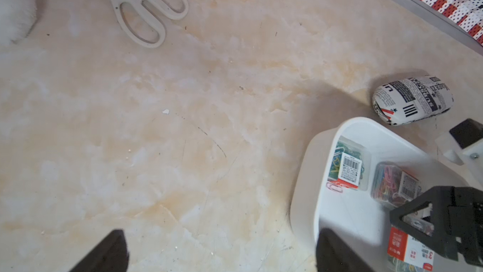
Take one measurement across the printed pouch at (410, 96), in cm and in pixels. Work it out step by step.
Real size ≈ 6.6 cm
Edge pixels: (406, 77), (417, 120)
Size in the image = √((417 − 406)² + (120 − 77)²) = 44 px
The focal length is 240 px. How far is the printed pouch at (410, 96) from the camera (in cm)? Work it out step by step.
Distance from the camera = focal length × real size / size in the image = 240 × 6.6 / 44 = 36.0 cm
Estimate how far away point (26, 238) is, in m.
0.217
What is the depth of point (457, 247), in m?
0.246
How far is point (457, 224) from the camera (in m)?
0.246
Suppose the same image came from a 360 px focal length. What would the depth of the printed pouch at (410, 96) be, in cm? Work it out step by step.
Distance from the camera = focal length × real size / size in the image = 360 × 6.6 / 44 = 54.0 cm
